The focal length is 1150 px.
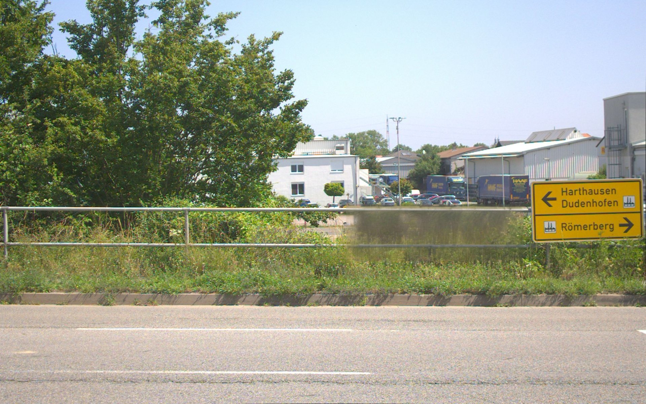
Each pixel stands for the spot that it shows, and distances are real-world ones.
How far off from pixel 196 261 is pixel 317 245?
6.59ft

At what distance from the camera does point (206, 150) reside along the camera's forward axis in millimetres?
22033

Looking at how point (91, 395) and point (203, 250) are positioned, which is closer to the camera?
point (91, 395)

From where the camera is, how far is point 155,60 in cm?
2266

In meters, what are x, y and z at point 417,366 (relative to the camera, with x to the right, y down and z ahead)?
(0.83, 1.45, 10.00)

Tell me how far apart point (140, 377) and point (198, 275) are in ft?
24.1

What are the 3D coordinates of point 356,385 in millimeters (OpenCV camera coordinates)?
(279, 1444, 8916)

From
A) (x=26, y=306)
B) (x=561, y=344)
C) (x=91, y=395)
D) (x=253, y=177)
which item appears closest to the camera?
(x=91, y=395)

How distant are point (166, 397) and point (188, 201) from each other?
12404 mm

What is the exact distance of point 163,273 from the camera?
19.2 meters

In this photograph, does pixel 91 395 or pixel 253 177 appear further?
pixel 253 177

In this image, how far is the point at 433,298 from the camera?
16046 mm

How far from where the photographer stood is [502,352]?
427 inches

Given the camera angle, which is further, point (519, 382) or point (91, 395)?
point (519, 382)

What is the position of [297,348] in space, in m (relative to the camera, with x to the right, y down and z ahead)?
(-0.22, 1.42, 10.97)

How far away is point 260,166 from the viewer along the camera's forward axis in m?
23.4

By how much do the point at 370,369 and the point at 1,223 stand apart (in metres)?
11.3

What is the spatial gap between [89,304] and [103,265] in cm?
309

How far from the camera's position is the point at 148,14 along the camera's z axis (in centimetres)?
2271

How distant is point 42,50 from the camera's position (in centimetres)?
2294

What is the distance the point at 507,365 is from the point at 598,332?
2.87 meters

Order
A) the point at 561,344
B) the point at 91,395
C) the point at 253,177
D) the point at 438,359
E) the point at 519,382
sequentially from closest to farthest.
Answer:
1. the point at 91,395
2. the point at 519,382
3. the point at 438,359
4. the point at 561,344
5. the point at 253,177

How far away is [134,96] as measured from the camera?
22.2 metres
